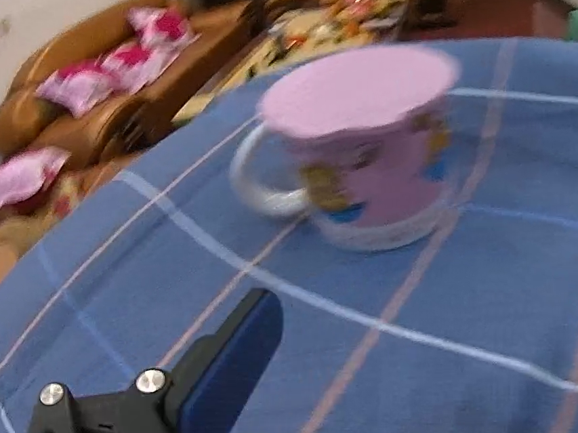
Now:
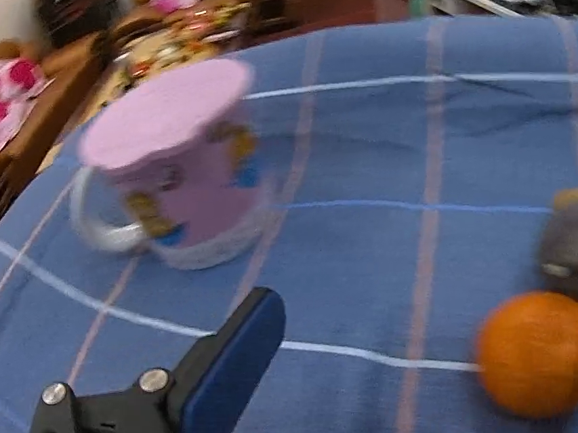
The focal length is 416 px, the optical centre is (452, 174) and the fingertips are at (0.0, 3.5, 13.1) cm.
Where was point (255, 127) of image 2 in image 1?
[447, 122]
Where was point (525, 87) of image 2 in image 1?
out of view
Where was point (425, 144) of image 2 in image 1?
out of view
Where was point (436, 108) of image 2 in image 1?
out of view
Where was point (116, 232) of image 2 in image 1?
[278, 196]
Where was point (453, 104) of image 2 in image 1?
out of view
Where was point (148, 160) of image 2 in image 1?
[342, 135]
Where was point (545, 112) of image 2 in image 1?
out of view
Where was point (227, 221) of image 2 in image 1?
[408, 210]
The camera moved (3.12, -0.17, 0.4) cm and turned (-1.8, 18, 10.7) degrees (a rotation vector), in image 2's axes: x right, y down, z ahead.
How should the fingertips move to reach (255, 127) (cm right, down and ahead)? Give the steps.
Match in image 1: (447, 122)
Lens distortion: too large to triangulate
Depth ≈ 27.3 cm
Right of the camera ≈ -14.1 cm
Down from the camera ≈ -3.4 cm
Offset = (right, down, depth) - fingertips = (-14.1, -3.4, 27.3) - (0.0, 3.5, 13.1) = (-14.1, -6.9, 14.2) cm
If I closed now, would that point be between the fingertips? no
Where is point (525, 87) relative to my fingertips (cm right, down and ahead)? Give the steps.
Match in image 1: out of view, so can't triangulate
Depth ≈ 25.9 cm
Right of the camera ≈ 4.6 cm
Down from the camera ≈ -5.6 cm
Offset = (right, down, depth) - fingertips = (4.6, -5.6, 25.9) - (0.0, 3.5, 13.1) = (4.6, -9.1, 12.8) cm
If I closed now, would that point be between the fingertips? no
